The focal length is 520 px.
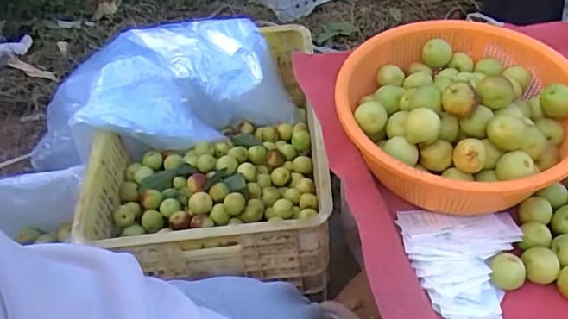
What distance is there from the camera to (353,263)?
0.94 metres

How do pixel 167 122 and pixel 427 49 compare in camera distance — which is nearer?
pixel 427 49

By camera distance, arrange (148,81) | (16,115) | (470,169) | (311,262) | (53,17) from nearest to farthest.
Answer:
(470,169)
(311,262)
(148,81)
(16,115)
(53,17)

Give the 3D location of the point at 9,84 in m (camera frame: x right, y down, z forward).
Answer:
(-0.650, -0.178, 1.287)

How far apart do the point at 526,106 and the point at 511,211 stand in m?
0.12

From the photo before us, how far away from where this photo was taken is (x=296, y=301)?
0.54 meters

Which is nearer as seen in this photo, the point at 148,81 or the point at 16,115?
the point at 148,81

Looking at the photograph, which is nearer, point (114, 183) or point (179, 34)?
point (114, 183)

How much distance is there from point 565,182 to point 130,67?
664mm

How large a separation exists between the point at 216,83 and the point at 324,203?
356 millimetres

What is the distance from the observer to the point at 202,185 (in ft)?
2.74

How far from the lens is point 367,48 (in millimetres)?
613

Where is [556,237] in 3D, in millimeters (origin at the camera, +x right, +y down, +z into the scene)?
(272, 78, 498)

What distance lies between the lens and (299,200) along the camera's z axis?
85.9cm

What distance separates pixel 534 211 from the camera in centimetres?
51.7

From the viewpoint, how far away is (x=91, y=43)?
4.446 ft

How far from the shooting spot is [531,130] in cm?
49.0

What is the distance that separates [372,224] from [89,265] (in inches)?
11.21

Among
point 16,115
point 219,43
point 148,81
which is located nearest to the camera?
point 148,81

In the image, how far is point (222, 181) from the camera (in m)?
0.85

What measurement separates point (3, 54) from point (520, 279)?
51.86 inches

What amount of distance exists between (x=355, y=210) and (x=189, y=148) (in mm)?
459

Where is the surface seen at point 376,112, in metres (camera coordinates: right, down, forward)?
(0.094, -0.047, 0.517)
